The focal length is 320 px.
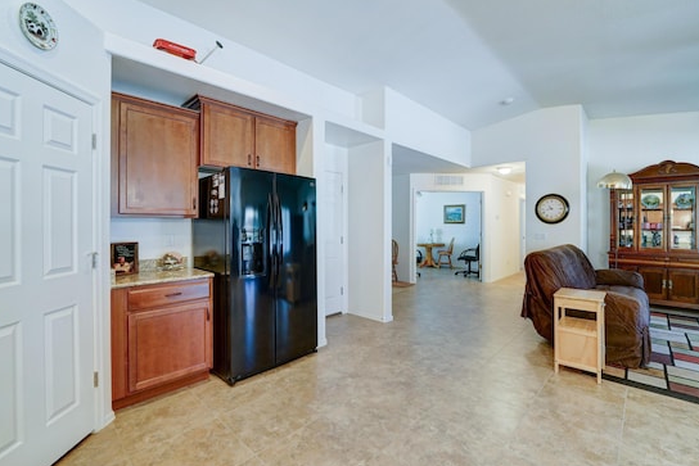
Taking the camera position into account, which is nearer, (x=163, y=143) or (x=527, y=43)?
(x=163, y=143)

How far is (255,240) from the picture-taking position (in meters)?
2.71

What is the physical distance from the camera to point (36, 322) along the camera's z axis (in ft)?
5.54

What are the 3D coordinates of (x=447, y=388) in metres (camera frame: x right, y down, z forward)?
(0.79, 1.23, 2.53)

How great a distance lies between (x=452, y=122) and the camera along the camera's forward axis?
5.61m

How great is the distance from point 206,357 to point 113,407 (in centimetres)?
63

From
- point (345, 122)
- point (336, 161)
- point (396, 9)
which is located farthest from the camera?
point (336, 161)

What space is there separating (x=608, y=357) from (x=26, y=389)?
13.6 feet

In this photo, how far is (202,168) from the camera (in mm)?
2973

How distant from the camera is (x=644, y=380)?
257 cm

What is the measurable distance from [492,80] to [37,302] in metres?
4.99

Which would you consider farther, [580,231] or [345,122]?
[580,231]

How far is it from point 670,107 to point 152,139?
6.75 metres

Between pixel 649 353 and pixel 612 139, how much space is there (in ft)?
13.3

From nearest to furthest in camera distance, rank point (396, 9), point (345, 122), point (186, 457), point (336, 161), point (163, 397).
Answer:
point (186, 457) < point (163, 397) < point (396, 9) < point (345, 122) < point (336, 161)

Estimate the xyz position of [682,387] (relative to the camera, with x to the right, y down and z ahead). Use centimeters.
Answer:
(263, 121, 244)

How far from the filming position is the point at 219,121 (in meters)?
2.83

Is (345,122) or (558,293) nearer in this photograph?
(558,293)

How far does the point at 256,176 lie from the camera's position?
106 inches

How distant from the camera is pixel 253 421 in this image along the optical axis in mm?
2138

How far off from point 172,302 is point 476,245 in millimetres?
8564

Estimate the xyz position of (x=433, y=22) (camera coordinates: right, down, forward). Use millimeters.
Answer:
(836, -2078, 3103)

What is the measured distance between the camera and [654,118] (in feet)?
16.2
